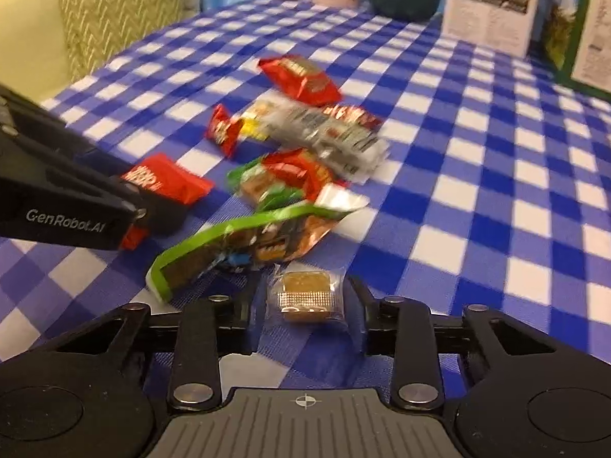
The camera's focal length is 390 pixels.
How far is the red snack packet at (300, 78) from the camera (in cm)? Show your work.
Actual size ~ 3.5 cm
Edges: (287, 95), (312, 63)
Apparent size = sqrt((312 - 287)**2 + (95 - 63)**2) = 41 px
Distance = focal length * actual size / apparent size = 390 * 3.5 / 41 = 33.3 cm
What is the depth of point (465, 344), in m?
0.081
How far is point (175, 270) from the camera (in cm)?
16.3
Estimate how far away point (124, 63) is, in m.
0.399
